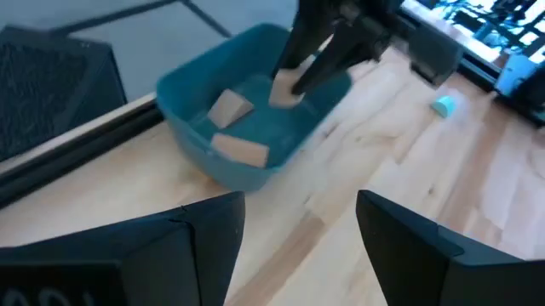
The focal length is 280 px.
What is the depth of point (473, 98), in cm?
52.0
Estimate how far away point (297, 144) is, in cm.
35.8
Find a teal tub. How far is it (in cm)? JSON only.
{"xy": [239, 63], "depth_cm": 35.9}
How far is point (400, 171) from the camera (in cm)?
37.9
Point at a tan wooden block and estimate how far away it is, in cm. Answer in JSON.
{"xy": [232, 106], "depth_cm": 33.7}
